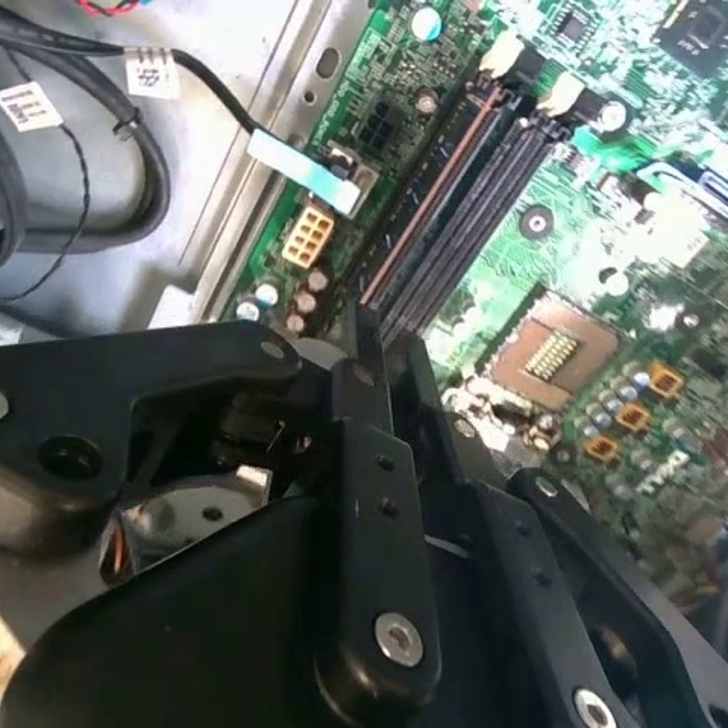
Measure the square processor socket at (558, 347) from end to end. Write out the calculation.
Actual span ≈ 4.0 cm
Opposite edges: (522, 397), (585, 313)
Span in the image = √((585 − 522)² + (397 − 313)²) = 105 px
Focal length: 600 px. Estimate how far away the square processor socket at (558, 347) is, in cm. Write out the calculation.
Distance from the camera = focal length × actual span / span in the image = 600 × 4.0 / 105 = 22.9 cm
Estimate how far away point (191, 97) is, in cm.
19.4
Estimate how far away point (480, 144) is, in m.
0.18
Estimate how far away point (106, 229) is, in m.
0.21
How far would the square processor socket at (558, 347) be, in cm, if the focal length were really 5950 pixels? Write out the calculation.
Distance from the camera = focal length × actual span / span in the image = 5950 × 4.0 / 105 = 226.7 cm
